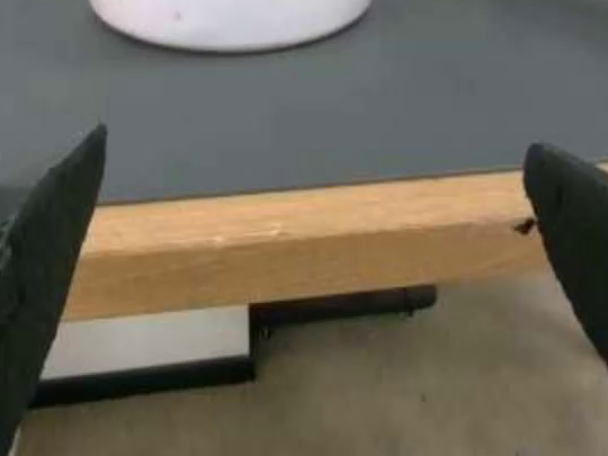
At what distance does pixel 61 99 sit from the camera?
0.873 ft

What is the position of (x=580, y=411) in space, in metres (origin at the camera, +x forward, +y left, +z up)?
(1.173, -0.562, -0.277)

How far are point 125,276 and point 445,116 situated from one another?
0.533 ft

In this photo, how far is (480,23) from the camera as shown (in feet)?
1.172

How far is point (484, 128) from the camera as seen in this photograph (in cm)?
26.8

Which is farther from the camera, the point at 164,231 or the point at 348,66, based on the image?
the point at 348,66

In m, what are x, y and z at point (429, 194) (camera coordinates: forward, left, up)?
(0.236, -0.053, 0.011)

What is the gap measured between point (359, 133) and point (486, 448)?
0.969 meters

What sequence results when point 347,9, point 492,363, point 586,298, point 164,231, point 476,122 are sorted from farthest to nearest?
point 492,363, point 347,9, point 476,122, point 164,231, point 586,298

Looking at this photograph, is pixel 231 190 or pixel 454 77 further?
pixel 454 77

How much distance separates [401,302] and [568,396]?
374mm

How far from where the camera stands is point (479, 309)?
53.24 inches

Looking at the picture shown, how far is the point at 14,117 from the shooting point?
25.3 cm

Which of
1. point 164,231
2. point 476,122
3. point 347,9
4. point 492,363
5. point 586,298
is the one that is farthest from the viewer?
point 492,363

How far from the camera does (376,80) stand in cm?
29.6

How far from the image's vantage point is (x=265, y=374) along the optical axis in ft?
3.888

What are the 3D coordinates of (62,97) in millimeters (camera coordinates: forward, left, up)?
(268, 123, 50)

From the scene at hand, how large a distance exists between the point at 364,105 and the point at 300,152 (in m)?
0.050

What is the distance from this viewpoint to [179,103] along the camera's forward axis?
271 mm

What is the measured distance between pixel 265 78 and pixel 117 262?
12.2 centimetres

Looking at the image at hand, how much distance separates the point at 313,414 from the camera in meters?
1.126

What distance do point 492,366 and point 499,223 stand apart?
3.543 feet
